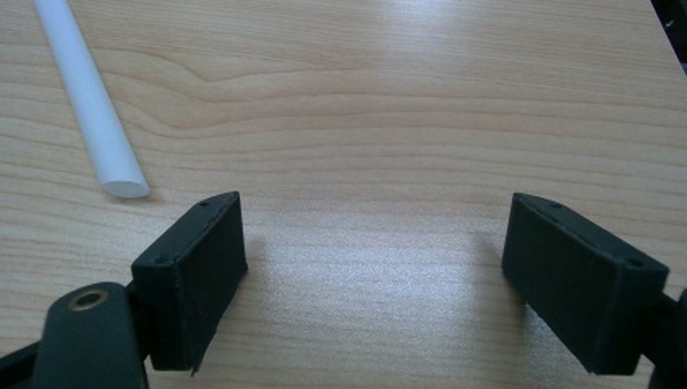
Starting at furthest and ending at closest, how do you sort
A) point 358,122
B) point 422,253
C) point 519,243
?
point 358,122 > point 422,253 > point 519,243

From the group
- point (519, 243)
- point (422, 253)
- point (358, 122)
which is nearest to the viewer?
point (519, 243)

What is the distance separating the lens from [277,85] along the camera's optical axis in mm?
140

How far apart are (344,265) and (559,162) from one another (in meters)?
0.085

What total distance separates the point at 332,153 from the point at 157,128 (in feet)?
0.216

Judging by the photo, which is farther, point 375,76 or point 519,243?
point 375,76

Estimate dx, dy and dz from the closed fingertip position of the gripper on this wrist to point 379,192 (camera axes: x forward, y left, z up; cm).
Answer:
(0.5, -0.4, 0.9)

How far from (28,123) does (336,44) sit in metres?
0.123

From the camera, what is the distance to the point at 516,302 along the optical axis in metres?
0.101

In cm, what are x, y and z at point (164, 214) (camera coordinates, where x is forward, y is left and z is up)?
(11.3, 5.7, -0.6)

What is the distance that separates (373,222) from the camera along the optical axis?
11.2 cm

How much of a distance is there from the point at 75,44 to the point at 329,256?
13.5 cm

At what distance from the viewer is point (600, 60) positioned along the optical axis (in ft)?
0.485

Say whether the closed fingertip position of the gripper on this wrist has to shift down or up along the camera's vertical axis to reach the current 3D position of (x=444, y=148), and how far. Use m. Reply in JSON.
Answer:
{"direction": "up", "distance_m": 0.025}

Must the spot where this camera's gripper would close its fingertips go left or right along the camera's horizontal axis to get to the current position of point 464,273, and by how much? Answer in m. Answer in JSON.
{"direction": "right", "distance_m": 0.027}

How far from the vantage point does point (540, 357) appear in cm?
9.4

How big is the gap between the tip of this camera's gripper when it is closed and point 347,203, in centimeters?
1.0

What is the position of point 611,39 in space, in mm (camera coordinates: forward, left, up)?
(154, -119, 69)

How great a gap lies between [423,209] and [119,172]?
0.098 metres

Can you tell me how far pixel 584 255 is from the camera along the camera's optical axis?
66mm

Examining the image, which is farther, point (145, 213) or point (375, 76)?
point (375, 76)

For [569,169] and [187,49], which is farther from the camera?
[187,49]

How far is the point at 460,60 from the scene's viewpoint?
14.7 cm

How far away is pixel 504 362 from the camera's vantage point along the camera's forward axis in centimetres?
9.3

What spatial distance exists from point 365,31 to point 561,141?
0.302 feet

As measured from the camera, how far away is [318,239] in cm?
10.9

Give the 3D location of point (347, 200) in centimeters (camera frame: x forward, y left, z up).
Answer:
(11.6, -0.2, -0.2)
